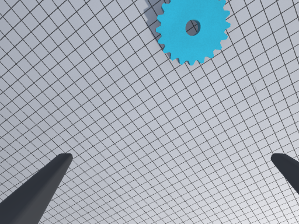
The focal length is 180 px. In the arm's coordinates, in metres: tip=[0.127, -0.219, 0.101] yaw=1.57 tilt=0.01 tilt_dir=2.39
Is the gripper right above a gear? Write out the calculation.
Gear: pixel (205, 33)
Where the gripper would land: (162, 105)
Gap right in the picture ≈ 0.031 m
Gap up in the picture ≈ 0.060 m
Picture right, in the arm's axes = (cos(yaw), sin(yaw)) = (cos(1.57), sin(1.57)) = (0.001, 1.000)
Picture up, in the arm's axes = (-sin(yaw), cos(yaw)) = (-1.000, 0.001)
Move = gap right · picture right + gap up · picture up = 0.031 · (0.001, 1.000) + 0.060 · (-1.000, 0.001) = (-0.060, 0.031) m
Target = tip + move = (0.127, -0.219) + (-0.060, 0.031) = (0.067, -0.188) m
Distance to move = √((-0.060)² + 0.031²) = 0.068 m
Lined up (within 0.02 m)? 0.068 ≥ 0.02, so no
